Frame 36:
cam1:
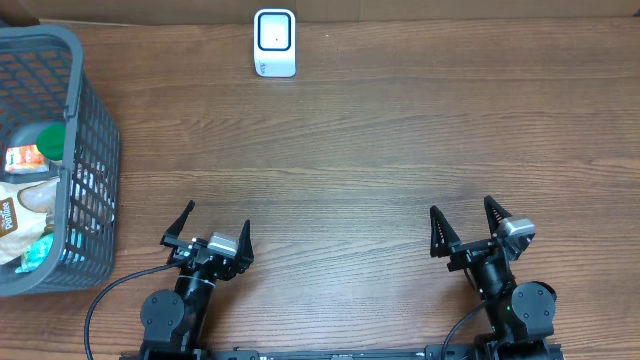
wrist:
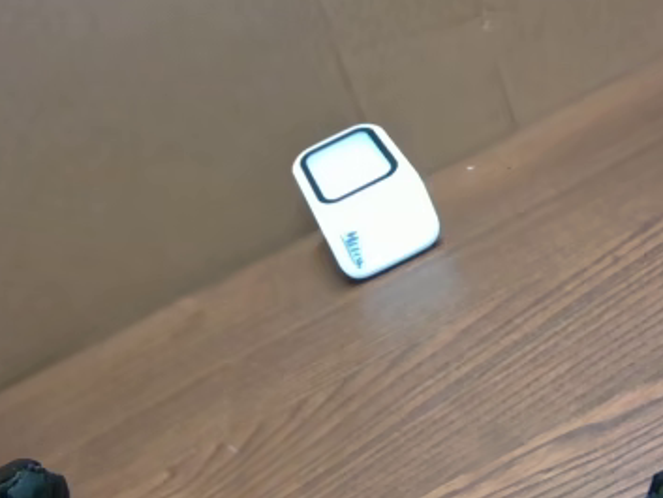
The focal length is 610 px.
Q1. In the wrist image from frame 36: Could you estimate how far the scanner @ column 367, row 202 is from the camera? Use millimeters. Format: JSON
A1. {"estimate_mm": 487}

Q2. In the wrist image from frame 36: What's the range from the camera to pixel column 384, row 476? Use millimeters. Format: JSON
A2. {"estimate_mm": 318}

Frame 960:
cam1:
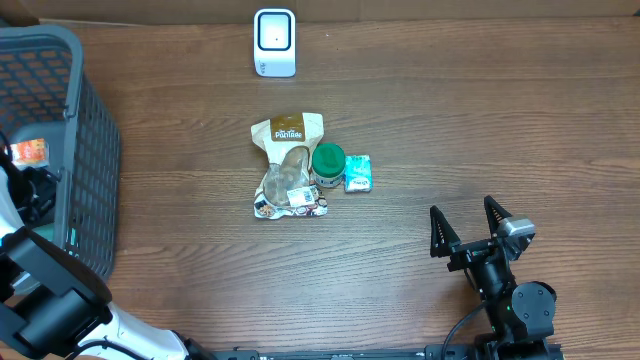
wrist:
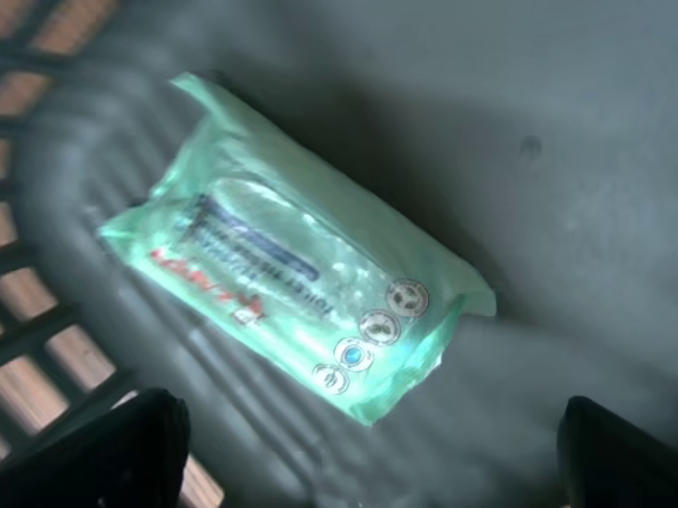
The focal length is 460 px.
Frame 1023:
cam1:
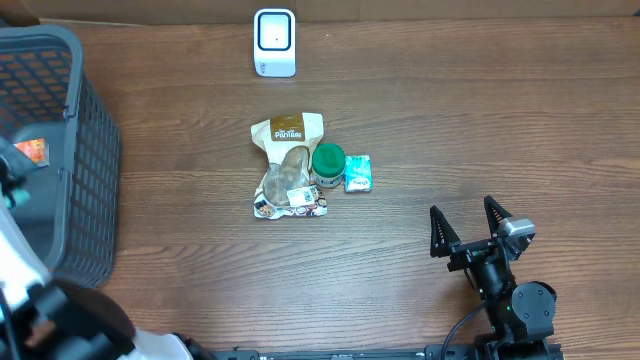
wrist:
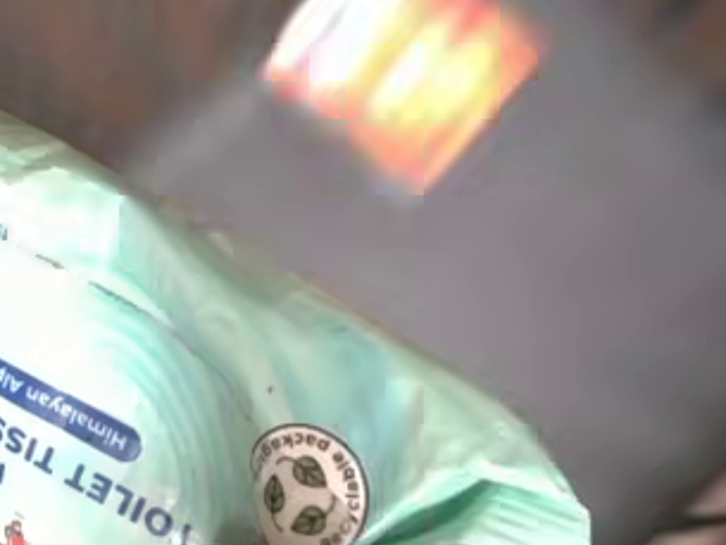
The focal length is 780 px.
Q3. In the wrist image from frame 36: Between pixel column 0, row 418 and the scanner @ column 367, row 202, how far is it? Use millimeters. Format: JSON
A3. {"estimate_mm": 404}

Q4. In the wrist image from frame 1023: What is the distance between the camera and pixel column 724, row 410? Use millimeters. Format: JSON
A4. {"estimate_mm": 282}

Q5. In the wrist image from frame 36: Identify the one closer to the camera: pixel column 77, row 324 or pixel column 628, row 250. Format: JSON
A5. {"estimate": "pixel column 628, row 250"}

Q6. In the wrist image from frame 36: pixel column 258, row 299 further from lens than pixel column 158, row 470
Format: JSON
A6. {"estimate": true}

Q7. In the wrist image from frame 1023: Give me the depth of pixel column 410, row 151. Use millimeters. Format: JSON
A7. {"estimate_mm": 281}

